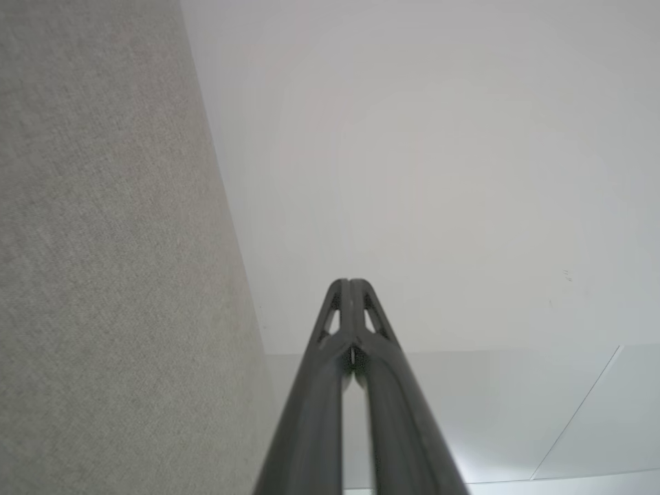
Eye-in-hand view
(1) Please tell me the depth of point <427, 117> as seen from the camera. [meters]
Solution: 0.460
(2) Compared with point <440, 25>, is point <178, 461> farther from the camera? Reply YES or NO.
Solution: NO
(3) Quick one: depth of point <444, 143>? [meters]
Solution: 0.476
